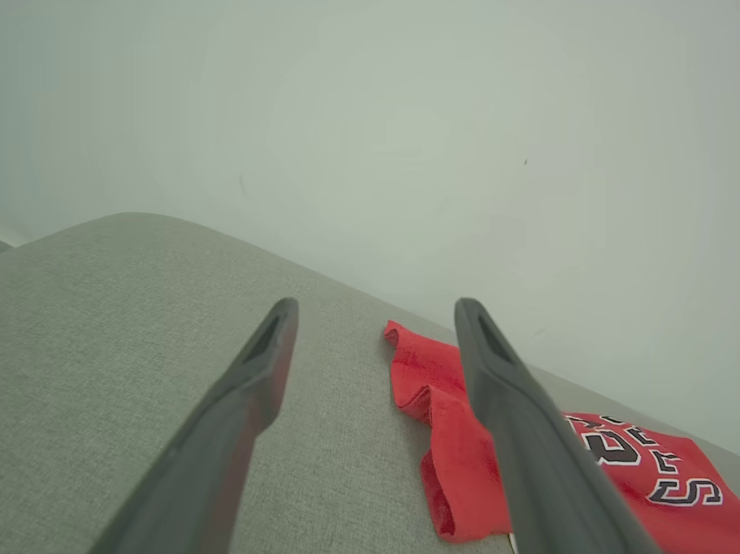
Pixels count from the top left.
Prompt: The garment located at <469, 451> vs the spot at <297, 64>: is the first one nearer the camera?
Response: yep

